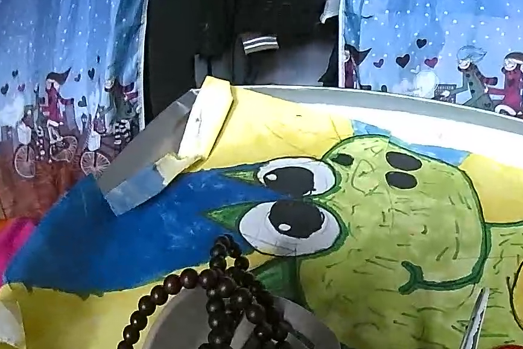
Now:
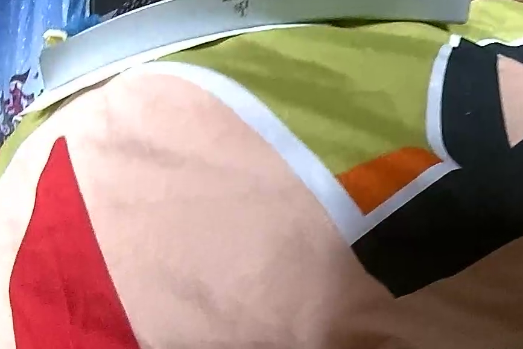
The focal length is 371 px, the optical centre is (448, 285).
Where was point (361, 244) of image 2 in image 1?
out of view
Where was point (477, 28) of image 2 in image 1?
out of view
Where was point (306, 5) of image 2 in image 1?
out of view
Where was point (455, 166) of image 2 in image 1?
out of view
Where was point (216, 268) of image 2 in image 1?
out of view
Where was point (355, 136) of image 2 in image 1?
out of view
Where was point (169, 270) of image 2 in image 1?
out of view
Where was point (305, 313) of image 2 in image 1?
out of view
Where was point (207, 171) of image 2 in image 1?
out of view
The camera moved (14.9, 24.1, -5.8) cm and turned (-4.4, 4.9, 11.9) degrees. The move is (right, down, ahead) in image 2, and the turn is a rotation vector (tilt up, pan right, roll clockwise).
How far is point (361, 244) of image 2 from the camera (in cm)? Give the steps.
In image 1: out of view, so can't triangulate
Depth ≈ 15.6 cm
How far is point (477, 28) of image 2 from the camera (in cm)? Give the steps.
In image 1: out of view, so can't triangulate
Depth ≈ 27.0 cm
